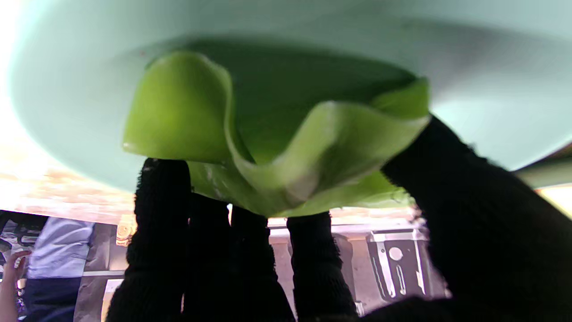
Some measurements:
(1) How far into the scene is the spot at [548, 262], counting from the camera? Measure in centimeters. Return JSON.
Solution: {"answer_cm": 4.2}
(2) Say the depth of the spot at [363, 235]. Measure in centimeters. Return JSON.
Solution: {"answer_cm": 44.1}
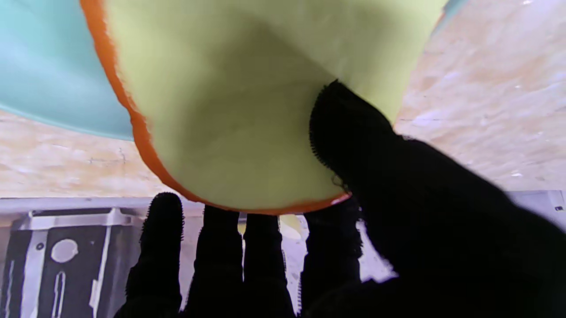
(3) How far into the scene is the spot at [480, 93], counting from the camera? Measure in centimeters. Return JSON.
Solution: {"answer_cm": 17.3}
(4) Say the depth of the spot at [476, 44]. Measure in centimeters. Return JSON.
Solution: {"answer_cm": 12.9}
